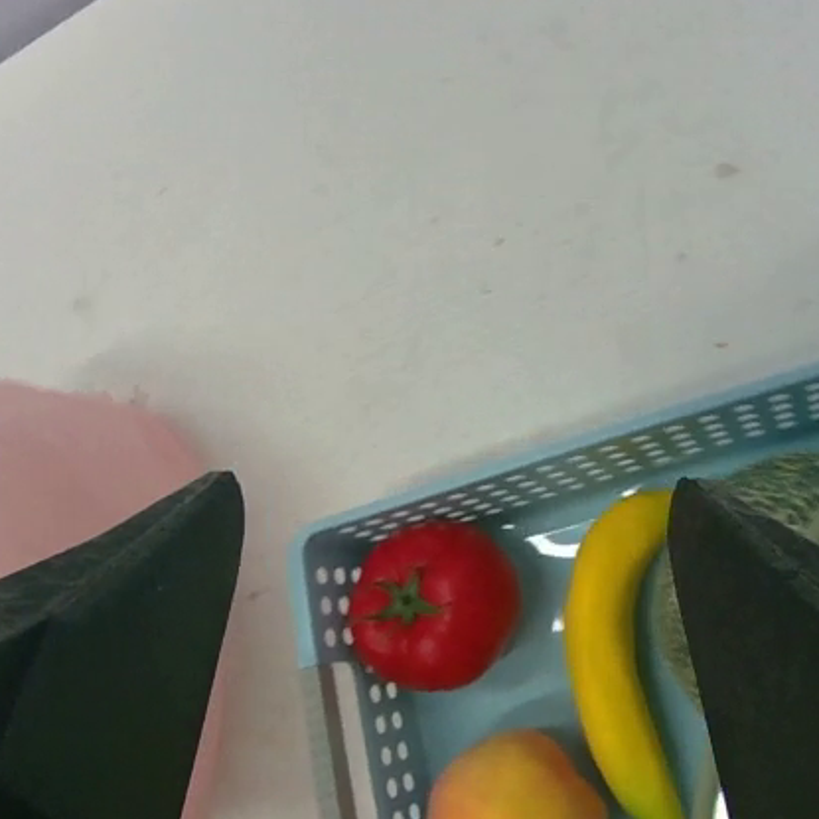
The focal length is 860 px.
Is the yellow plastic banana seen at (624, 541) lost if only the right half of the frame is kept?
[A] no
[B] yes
[A]
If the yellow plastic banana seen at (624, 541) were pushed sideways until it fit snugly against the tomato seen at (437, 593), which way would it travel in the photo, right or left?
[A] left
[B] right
[A]
